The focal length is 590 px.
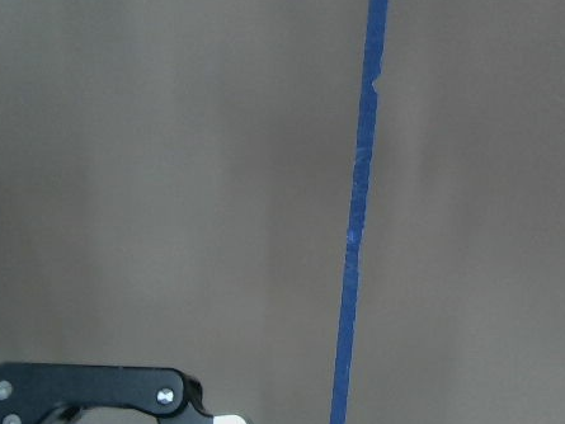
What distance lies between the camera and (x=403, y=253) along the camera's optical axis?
1.013 feet

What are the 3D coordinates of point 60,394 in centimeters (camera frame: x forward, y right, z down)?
(15.7, -5.8, 4.8)

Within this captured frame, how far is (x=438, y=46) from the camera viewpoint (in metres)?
0.278

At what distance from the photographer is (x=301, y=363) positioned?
358 millimetres

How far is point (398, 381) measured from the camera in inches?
12.85

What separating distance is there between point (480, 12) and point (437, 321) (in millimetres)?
156

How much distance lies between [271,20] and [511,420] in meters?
0.248

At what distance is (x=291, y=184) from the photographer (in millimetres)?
335

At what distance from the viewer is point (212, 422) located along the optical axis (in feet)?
0.514

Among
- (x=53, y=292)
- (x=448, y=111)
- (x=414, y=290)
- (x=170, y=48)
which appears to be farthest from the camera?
(x=53, y=292)

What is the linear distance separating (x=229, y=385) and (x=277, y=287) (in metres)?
0.086

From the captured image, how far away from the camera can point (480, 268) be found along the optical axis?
28.9 cm

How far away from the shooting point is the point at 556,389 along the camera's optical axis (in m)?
0.282

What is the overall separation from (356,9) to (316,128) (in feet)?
0.208

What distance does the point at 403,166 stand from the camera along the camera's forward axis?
0.299m

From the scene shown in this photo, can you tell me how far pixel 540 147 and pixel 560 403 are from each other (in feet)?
0.425

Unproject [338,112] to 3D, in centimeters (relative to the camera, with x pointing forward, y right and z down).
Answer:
(31.1, 3.0, -5.2)

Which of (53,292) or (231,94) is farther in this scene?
(53,292)

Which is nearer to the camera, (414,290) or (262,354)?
(414,290)

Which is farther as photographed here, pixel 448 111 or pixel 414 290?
pixel 414 290

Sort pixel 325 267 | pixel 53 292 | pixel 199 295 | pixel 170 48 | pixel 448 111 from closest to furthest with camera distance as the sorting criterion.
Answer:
1. pixel 448 111
2. pixel 325 267
3. pixel 170 48
4. pixel 199 295
5. pixel 53 292

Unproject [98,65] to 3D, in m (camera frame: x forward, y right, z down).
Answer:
(0.387, -0.116, -0.093)

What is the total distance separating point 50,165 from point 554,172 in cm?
33.5
